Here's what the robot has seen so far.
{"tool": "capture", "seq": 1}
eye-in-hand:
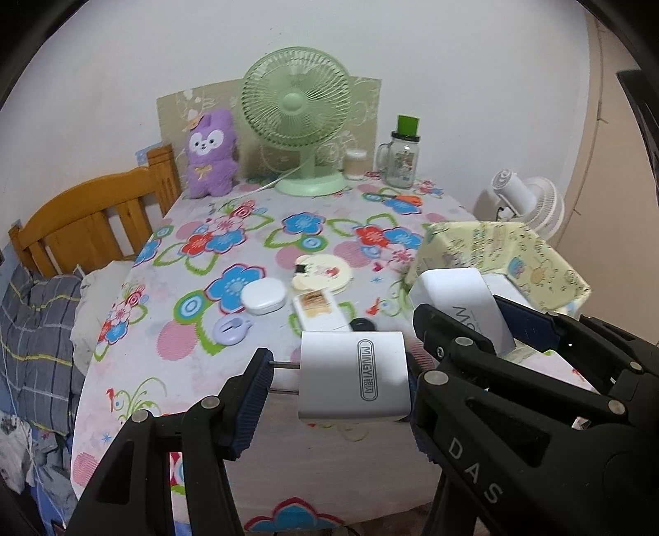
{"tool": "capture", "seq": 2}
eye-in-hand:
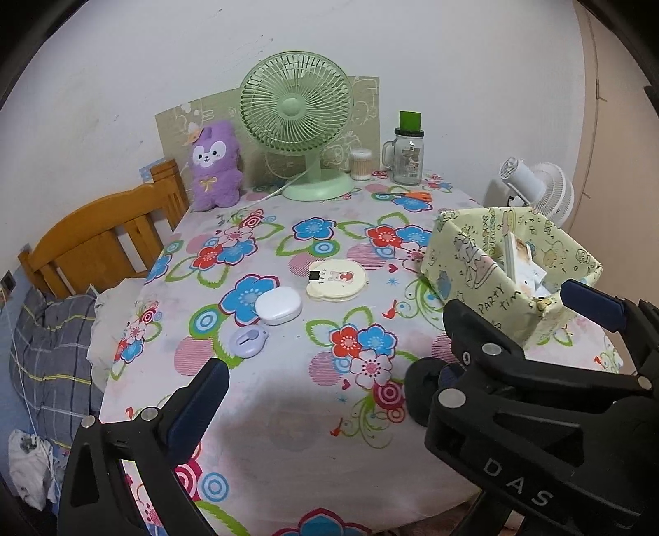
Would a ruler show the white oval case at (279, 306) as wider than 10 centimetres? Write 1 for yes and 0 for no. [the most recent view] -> 0
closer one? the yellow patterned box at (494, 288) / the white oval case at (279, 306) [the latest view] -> the yellow patterned box
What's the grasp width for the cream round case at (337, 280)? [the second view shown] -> 7.3 centimetres
